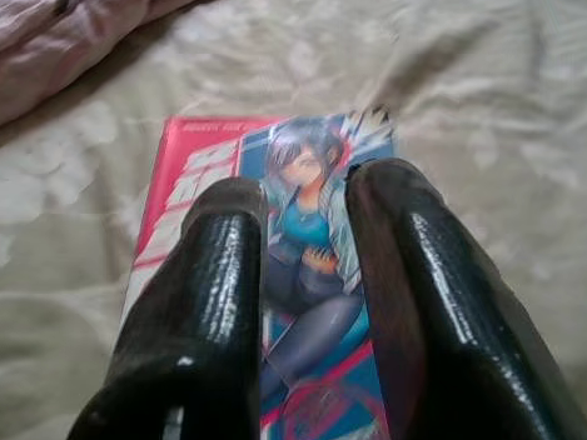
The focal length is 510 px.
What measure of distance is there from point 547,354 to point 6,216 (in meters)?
0.264

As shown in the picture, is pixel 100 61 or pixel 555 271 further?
pixel 100 61

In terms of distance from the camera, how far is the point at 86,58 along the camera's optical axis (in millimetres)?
302

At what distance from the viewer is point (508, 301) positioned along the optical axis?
0.215ft

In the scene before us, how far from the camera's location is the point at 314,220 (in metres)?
0.240

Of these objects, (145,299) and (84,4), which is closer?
(145,299)

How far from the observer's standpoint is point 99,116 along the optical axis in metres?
0.297

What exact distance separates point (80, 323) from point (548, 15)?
0.361 m

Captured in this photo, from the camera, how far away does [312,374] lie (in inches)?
7.81

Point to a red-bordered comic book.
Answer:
[274,269]

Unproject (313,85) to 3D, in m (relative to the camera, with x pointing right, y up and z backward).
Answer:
(0.013, 0.084, -0.309)

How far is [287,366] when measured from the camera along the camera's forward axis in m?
0.200

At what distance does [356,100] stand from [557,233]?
0.134 meters

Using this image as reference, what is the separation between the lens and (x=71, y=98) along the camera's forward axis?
30.5 cm

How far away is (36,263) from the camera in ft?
0.800

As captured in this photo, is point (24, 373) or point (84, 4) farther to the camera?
point (84, 4)

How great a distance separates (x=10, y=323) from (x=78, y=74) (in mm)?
156

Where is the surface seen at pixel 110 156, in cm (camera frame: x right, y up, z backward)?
(-10.2, 3.5, -27.9)
